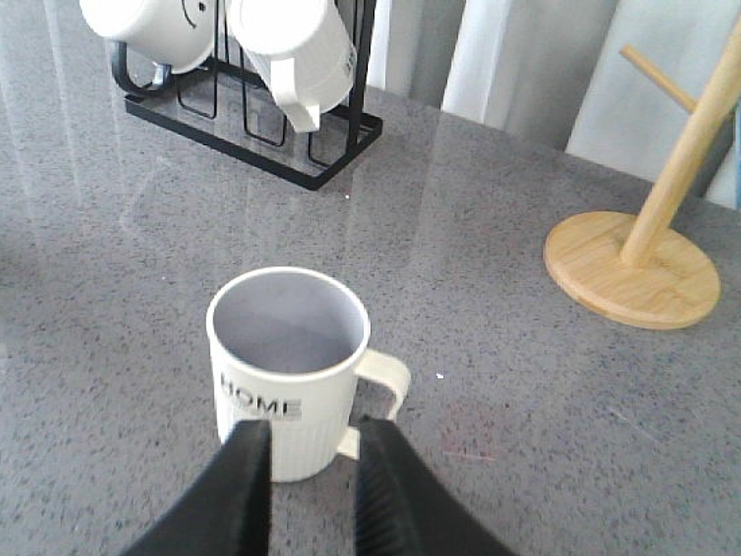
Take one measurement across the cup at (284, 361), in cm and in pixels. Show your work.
Real span: about 12.3 cm
Endpoints: (229, 283), (352, 457)
Apparent span = sqrt((352 - 229)^2 + (457 - 283)^2) = 213 px
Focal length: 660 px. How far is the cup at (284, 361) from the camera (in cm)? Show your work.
Distance from the camera = focal length * real span / apparent span = 660 * 12.3 / 213 = 38.1 cm
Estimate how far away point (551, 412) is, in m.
0.432
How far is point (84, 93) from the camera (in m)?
0.647
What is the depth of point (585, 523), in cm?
37.7
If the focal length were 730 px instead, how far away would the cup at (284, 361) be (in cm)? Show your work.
Distance from the camera = focal length * real span / apparent span = 730 * 12.3 / 213 = 42.2 cm
